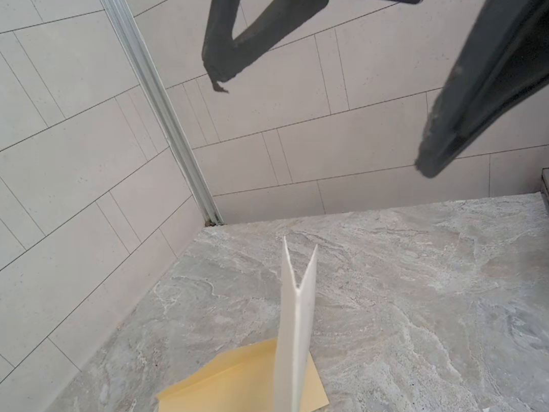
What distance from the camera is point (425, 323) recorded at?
0.412 m

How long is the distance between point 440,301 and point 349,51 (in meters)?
0.430

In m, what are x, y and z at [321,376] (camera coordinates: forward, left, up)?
(0.396, -0.059, -0.199)

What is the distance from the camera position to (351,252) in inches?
23.16

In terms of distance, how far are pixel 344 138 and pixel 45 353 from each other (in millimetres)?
655

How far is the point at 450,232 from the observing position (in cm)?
54.6

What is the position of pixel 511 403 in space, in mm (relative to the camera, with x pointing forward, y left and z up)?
(301, -232, -179)

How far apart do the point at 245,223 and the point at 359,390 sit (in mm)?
513

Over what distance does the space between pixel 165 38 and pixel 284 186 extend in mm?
370

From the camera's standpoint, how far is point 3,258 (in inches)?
20.97

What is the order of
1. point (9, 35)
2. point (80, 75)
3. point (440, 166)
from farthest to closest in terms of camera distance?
point (80, 75), point (9, 35), point (440, 166)

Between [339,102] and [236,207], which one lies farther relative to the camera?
[236,207]

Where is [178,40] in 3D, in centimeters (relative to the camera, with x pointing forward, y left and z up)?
(75.0, 19.1, 30.0)

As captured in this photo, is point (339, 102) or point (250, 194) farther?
point (250, 194)

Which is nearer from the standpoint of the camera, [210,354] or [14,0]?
[210,354]

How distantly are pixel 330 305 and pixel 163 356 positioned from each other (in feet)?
0.909

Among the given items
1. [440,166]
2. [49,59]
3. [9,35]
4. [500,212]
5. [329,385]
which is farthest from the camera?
[49,59]

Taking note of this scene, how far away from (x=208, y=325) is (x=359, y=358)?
0.869ft

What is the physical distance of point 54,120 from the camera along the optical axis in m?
0.632

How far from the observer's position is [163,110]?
821 millimetres

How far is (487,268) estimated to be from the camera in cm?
45.6

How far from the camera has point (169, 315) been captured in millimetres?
615

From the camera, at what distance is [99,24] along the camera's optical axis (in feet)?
2.403
